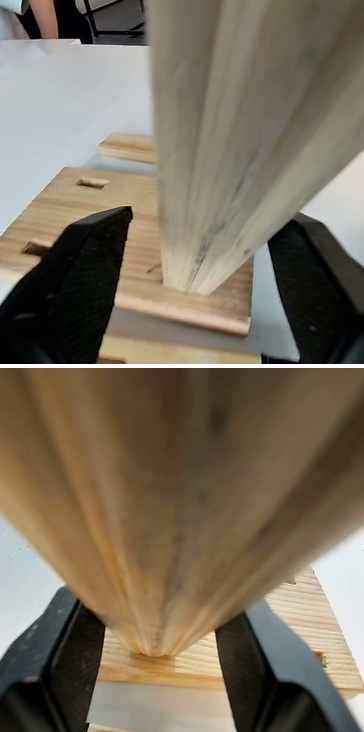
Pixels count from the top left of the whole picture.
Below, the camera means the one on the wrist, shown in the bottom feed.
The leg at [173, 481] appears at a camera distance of 3.6 cm.
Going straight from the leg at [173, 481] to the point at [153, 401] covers 1.0 cm.
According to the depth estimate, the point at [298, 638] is 6.1 cm from the camera.
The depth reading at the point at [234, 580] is 5.5 cm.
